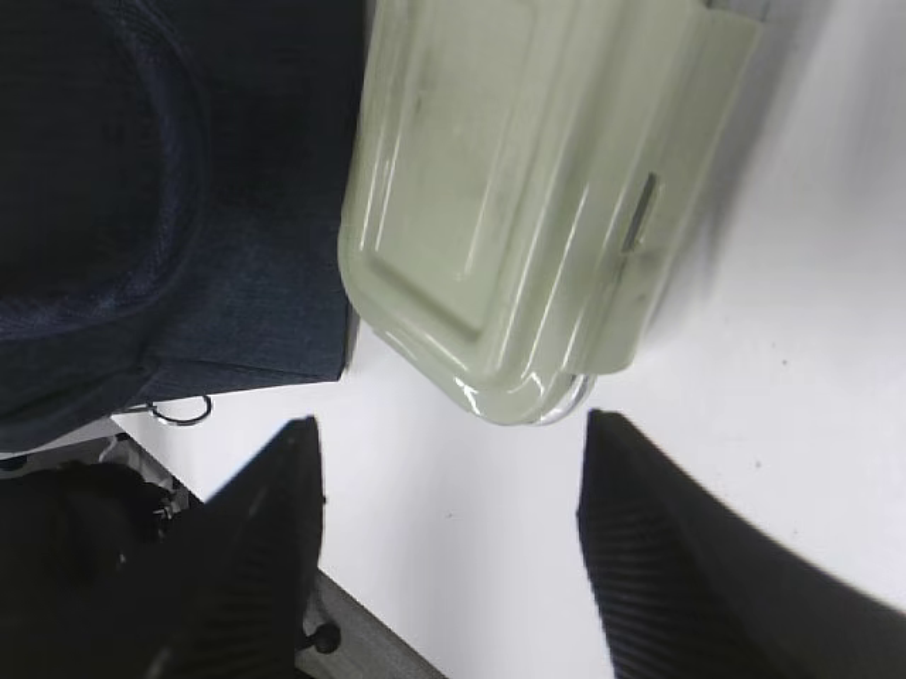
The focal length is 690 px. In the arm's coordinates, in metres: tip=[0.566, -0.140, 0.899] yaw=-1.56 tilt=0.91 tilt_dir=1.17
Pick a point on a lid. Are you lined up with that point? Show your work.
Lid: pixel (540, 133)
Where the gripper would land, going straight down: (748, 375)
Offset right in the image ≈ -0.024 m
Offset up in the image ≈ 0.063 m
Image right, in the arm's axes = (cos(yaw), sin(yaw)) = (cos(-1.56), sin(-1.56)) = (0.011, -1.000)
Image up, in the arm's axes = (-sin(yaw), cos(yaw)) = (1.000, 0.011)
Move = offset right · image right + offset up · image up = -0.024 · (0.011, -1.000) + 0.063 · (1.000, 0.011) = (0.063, 0.025) m
Goal = tip + move = (0.566, -0.140) + (0.063, 0.025) = (0.629, -0.115) m
Length of the move = √(0.063² + 0.025²) = 0.068 m
Lined up (within 0.02 m)? 0.068 ≥ 0.02, so no
